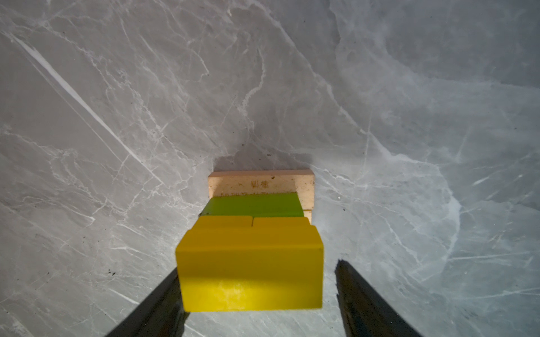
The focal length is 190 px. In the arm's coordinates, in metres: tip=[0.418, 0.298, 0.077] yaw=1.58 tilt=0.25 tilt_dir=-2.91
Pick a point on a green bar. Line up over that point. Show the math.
Green bar: pixel (280, 204)
Where the gripper would land: (262, 271)
Offset right in the picture ~ 0.009 m
Offset up in the picture ~ 0.022 m
Picture right, in the arm's axes = (cos(yaw), sin(yaw)) = (cos(1.58), sin(1.58)) = (-0.009, 1.000)
Picture up, in the arm's axes = (-sin(yaw), cos(yaw)) = (-1.000, -0.009)
Move = offset right * picture right + offset up * picture up = 0.009 * (-0.009, 1.000) + 0.022 * (-1.000, -0.009) = (-0.022, 0.009) m
Goal = tip + move = (0.418, 0.298) + (-0.022, 0.009) = (0.396, 0.307) m
Length of the move = sqrt((-0.022)**2 + 0.009**2) = 0.024 m
Already lined up (within 0.02 m)? 0.024 >= 0.02, so no
